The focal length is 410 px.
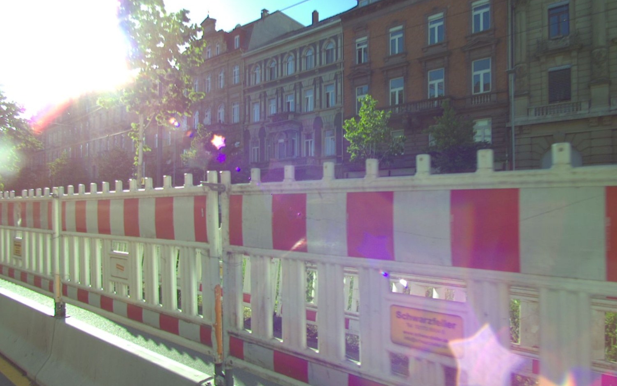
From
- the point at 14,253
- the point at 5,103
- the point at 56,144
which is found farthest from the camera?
the point at 56,144

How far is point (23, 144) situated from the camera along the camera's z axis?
14880 mm

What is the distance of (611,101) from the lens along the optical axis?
22.8 m

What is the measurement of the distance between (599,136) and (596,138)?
0.59ft

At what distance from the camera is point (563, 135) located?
2425cm

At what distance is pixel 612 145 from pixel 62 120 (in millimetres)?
77131

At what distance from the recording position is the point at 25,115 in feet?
47.7

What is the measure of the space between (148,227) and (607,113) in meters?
25.9

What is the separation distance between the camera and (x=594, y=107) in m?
23.3

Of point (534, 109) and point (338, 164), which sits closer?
point (534, 109)

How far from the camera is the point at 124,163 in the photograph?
28132 millimetres

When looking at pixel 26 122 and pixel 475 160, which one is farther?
pixel 475 160

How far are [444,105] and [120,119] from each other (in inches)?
1913

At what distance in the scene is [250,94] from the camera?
1.96 m

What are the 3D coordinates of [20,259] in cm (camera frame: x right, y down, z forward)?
(-739, 167, 993)

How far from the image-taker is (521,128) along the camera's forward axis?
25819 mm

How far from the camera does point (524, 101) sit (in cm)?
2540

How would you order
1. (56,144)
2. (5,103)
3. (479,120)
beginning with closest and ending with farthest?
(5,103), (479,120), (56,144)

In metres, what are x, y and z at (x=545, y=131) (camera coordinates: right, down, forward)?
(13.73, -3.49, 25.01)

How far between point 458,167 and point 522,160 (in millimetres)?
4544

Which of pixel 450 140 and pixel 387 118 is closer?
pixel 387 118

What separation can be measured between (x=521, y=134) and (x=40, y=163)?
81.9 metres

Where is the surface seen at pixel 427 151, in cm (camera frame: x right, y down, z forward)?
(682, -233, 2418)
